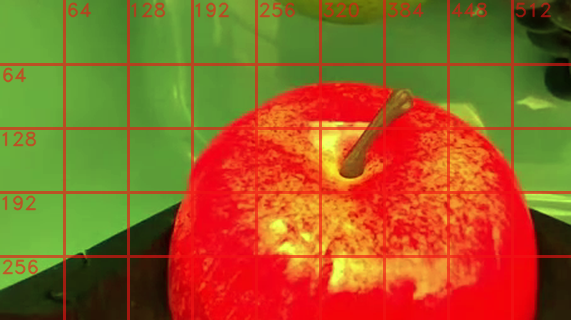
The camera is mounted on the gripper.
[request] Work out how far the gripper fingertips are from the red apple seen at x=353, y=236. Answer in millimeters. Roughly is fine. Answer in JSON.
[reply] {"result_mm": 40}
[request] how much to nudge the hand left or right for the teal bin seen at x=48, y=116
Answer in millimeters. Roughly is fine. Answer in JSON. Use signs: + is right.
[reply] {"right_mm": -93}
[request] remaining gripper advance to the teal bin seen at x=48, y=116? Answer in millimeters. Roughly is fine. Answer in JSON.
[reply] {"result_mm": 29}
